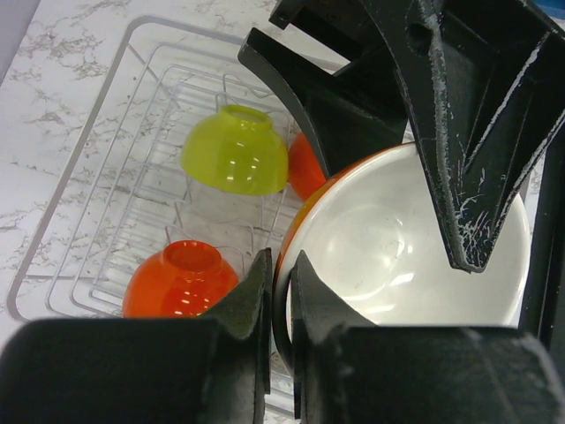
Of the lime-green bowl at (234,152) and point (362,204), the camera is closer to point (362,204).
From the camera's viewpoint, the closer of the red-orange bowl at (180,278) and point (272,109) is the red-orange bowl at (180,278).
The estimated depth of point (389,276) from the camera is 17.7 cm.
The distance from the camera to point (387,185) is 15.3 cm.
Out of point (32,397) and point (548,135), closest to the camera is point (32,397).
distance from point (32,397) to the lime-green bowl at (234,152) is roughly 29.0 cm
Measured from the camera, point (364,154) is 18.4 cm away.
